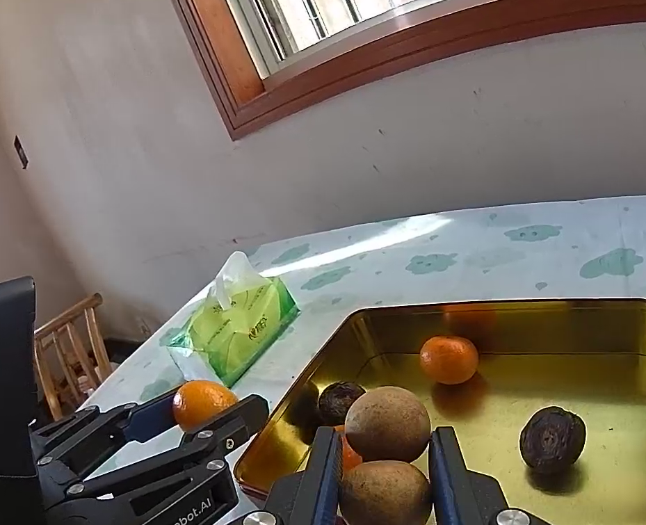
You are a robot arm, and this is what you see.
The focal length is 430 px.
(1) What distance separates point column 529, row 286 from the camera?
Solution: 36.3 centimetres
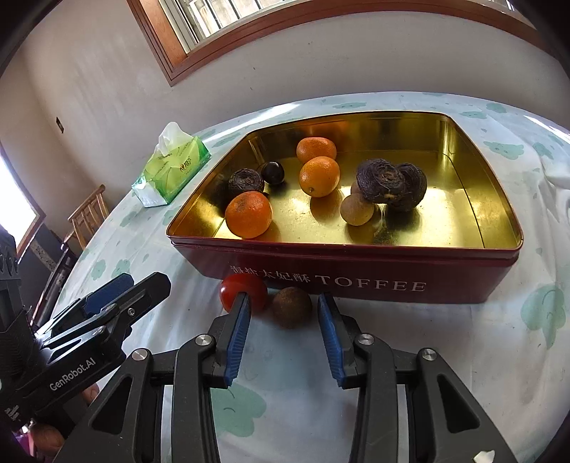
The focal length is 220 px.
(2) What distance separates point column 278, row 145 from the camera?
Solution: 25.0 centimetres
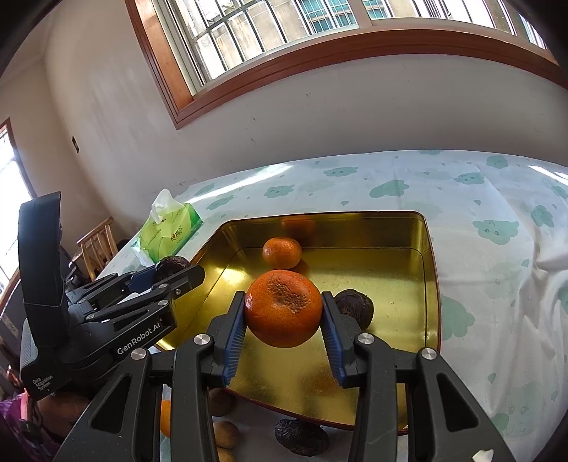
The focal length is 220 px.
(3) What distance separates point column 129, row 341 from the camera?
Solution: 8.8 centimetres
